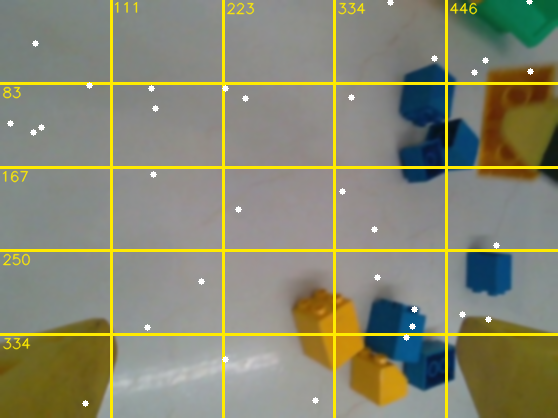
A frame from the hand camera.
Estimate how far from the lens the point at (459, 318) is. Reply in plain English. The camera is 36.3 centimeters from the point at (459, 318).
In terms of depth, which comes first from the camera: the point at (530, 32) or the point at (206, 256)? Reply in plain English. The point at (206, 256) is closer to the camera.
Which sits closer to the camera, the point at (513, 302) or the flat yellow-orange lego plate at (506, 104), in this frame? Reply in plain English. The flat yellow-orange lego plate at (506, 104) is the nearer one.
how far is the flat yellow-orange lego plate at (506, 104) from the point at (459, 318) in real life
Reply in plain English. About 25.4 centimeters.
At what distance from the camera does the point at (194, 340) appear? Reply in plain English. I'd say 20.8 centimeters.
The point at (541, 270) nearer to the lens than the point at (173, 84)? no
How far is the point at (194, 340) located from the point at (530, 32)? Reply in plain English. It's about 45.9 centimeters.
